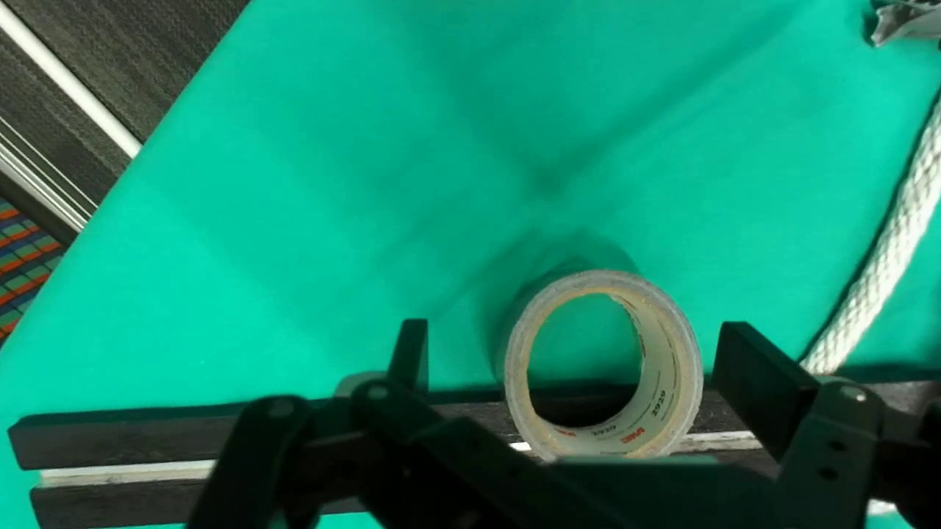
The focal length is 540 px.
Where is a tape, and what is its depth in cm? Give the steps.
Pixel: (648, 427)
Endpoints: (502, 367), (701, 361)
Apparent size = sqrt((701 - 502)^2 + (367 - 361)^2) = 199 px
Actual size: about 9.4 cm
Distance from the camera = focal length * actual size / apparent size = 540 * 9.4 / 199 = 25.5 cm
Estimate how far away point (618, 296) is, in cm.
28.8
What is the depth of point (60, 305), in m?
0.283
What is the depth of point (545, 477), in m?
0.083
